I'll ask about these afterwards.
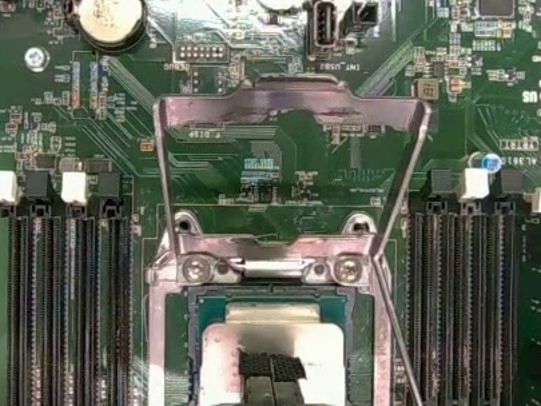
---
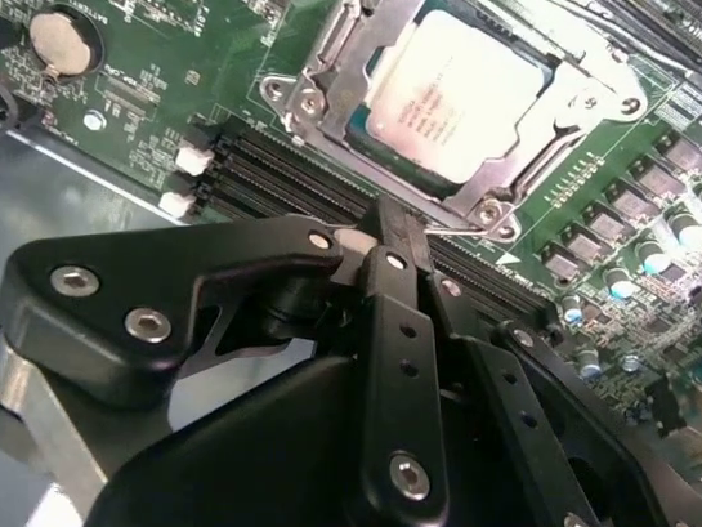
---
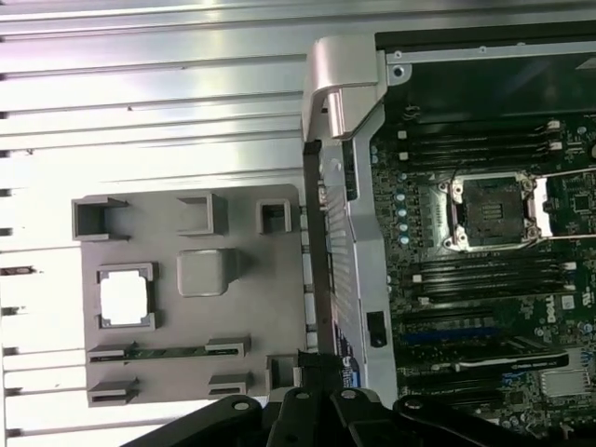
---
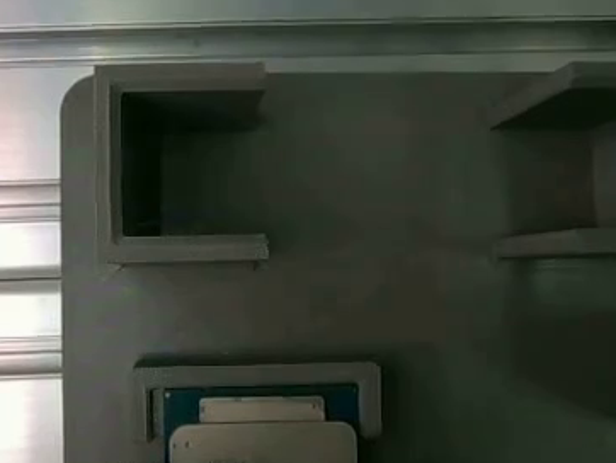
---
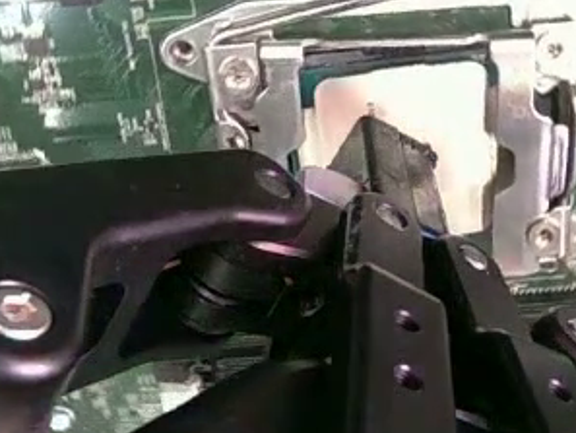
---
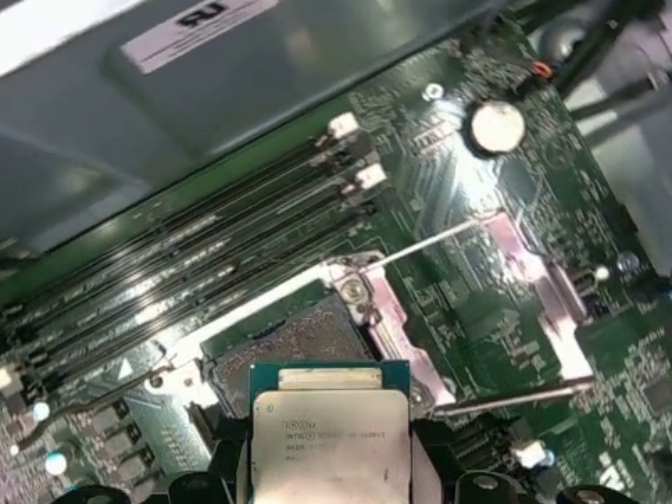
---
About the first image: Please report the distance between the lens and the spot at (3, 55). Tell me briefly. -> About 16.1 cm from the camera.
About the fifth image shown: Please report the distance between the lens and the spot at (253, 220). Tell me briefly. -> About 10.8 cm from the camera.
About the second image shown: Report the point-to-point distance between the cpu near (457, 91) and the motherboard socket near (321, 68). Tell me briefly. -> Approximately 4.2 cm.
